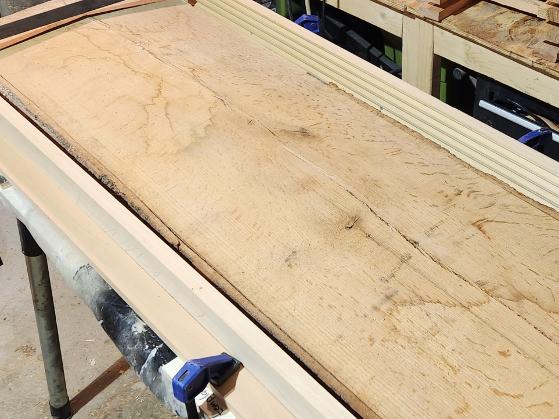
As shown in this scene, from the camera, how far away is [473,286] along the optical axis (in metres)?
1.03

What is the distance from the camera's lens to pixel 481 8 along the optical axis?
2.02 metres

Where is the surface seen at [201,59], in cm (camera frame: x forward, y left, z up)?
(162, 17, 33)

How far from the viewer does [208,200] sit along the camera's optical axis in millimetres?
1237

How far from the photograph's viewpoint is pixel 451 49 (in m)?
2.02

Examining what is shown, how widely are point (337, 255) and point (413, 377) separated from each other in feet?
0.83

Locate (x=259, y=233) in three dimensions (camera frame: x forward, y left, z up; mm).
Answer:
(1165, 30, -39)

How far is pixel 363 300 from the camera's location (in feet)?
3.39

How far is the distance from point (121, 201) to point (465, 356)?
2.22 ft

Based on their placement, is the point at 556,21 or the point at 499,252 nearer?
the point at 499,252

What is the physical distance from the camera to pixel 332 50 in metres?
1.63

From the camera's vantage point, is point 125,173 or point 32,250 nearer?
point 125,173

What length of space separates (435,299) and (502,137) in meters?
0.43

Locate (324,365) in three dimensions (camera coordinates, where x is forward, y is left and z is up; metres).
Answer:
(0.96, -0.06, -0.21)

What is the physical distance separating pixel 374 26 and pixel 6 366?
1.80 meters

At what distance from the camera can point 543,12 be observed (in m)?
1.71

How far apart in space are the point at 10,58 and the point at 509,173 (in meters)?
1.12

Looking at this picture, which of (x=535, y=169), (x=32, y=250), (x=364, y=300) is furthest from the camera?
(x=32, y=250)

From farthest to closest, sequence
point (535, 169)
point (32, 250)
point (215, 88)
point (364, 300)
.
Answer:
point (32, 250)
point (215, 88)
point (535, 169)
point (364, 300)

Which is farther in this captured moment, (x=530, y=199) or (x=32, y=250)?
(x=32, y=250)

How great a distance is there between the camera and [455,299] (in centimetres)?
101

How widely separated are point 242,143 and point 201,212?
0.20 meters

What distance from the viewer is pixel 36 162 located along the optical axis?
4.81 ft
